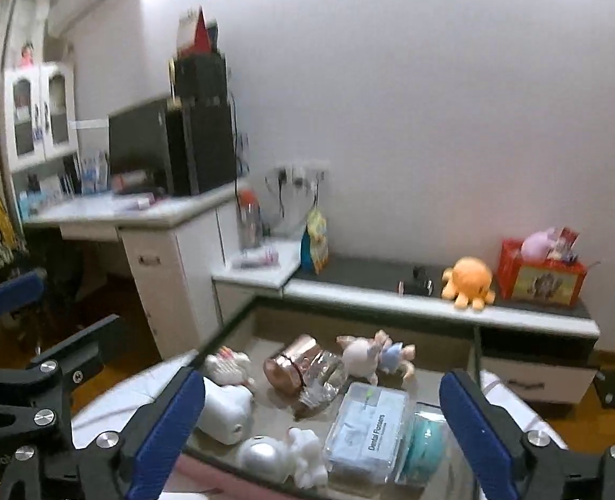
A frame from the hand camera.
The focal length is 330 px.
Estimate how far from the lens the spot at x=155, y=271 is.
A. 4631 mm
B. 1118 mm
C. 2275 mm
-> B
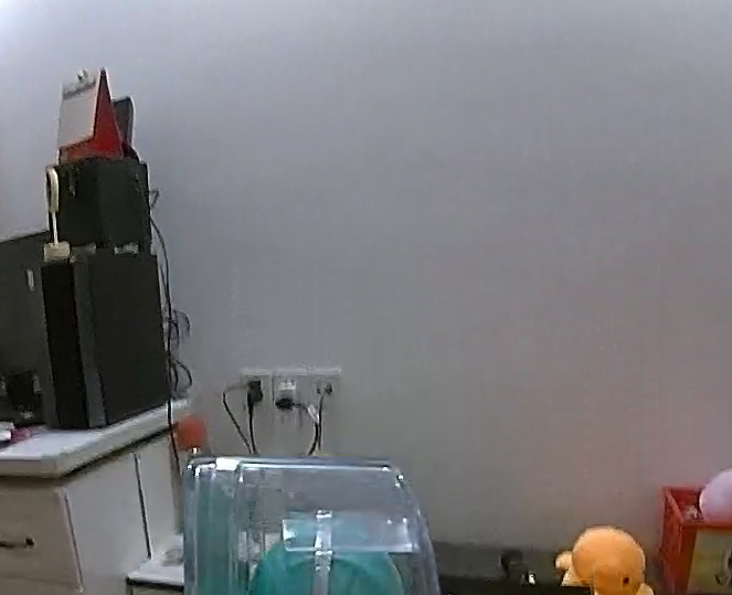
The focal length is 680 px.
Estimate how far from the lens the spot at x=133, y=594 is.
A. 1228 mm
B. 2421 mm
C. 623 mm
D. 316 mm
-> A
